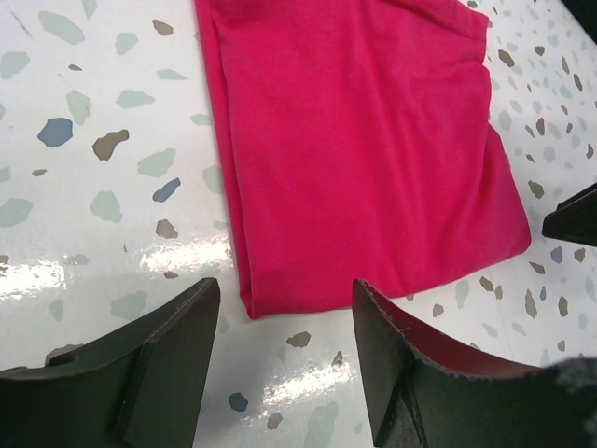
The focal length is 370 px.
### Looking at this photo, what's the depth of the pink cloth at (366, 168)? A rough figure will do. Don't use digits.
Twenty-two centimetres

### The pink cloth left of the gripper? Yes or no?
No

